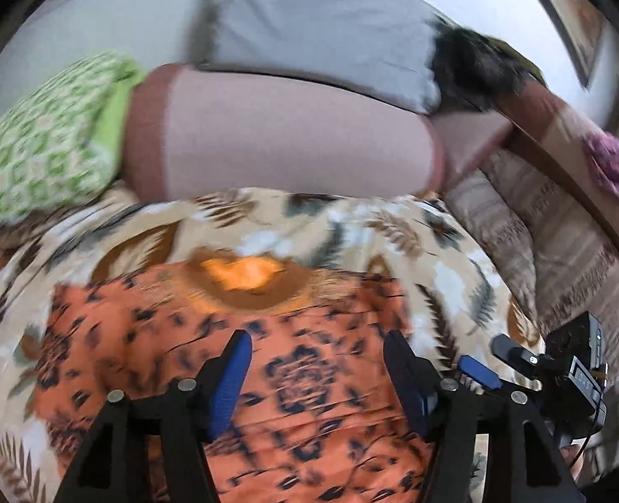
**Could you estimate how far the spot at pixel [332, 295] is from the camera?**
About 32.2 cm

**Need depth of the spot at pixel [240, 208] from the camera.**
About 42.0 cm

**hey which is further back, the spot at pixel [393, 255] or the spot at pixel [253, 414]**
The spot at pixel [393, 255]

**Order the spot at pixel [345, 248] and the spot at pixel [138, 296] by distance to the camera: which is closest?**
The spot at pixel [138, 296]

